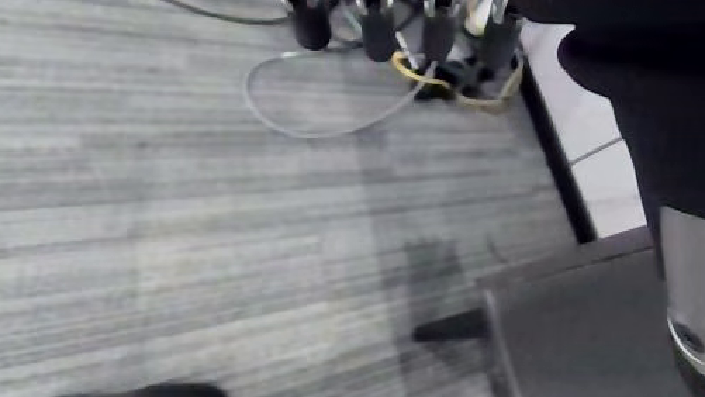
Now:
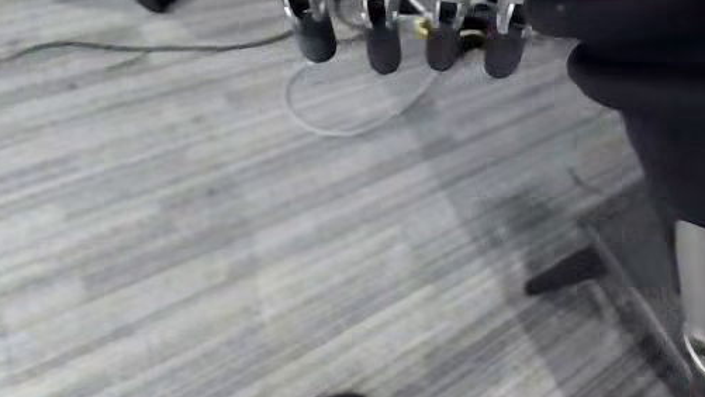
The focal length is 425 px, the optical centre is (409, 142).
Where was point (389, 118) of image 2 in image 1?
[340, 134]
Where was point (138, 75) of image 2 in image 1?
[108, 6]
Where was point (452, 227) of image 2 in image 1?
[366, 254]
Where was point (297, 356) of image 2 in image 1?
[170, 335]
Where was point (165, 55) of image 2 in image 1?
out of view
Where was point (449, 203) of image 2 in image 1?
[371, 230]
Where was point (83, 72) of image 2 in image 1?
out of view
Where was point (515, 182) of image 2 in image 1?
[437, 230]
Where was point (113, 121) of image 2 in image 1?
[65, 42]
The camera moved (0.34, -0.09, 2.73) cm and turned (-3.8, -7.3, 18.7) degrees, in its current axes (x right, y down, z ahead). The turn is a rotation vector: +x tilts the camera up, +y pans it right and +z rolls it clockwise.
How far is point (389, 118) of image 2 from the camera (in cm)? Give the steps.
Match in image 1: (340, 134)
Lens distortion: small
Corrected for the turn = (340, 134) rotated by (3.8, 7.3, -18.7) degrees = (390, 120)
Disparity in y = 120 - 118 = 2 px, too small to triangulate
Depth by eye ≈ 74.0 cm
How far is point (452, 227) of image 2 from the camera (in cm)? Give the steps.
Match in image 1: (366, 254)
Lens distortion: small
Corrected for the turn = (366, 254) rotated by (3.8, 7.3, -18.7) degrees = (453, 224)
Disparity in y = 224 - 227 = -3 px, too small to triangulate
Depth by eye ≈ 67.2 cm
